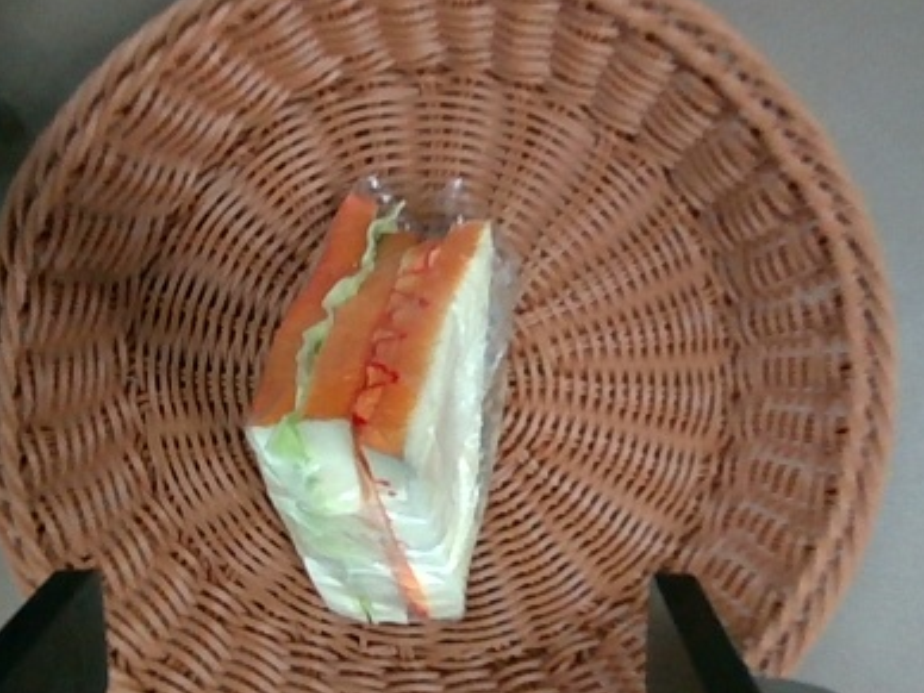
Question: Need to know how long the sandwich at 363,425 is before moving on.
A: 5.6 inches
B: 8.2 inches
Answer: A

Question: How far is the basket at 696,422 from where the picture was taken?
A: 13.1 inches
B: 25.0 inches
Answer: A

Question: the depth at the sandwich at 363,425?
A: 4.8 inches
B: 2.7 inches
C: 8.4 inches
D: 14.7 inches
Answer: C

